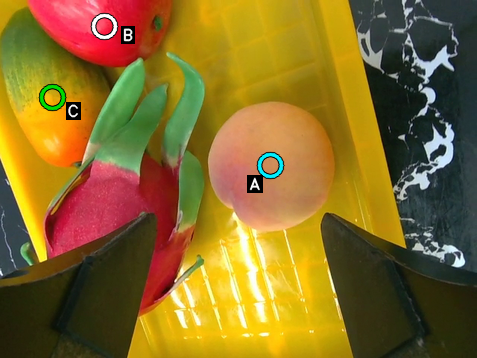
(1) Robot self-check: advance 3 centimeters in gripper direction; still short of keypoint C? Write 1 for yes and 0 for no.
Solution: 1
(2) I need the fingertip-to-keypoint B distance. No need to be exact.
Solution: Around 13 centimeters, I'd say.
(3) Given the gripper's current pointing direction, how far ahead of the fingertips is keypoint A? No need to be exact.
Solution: 2 centimeters ahead.
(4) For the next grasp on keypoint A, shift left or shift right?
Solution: Going by the photo, right.
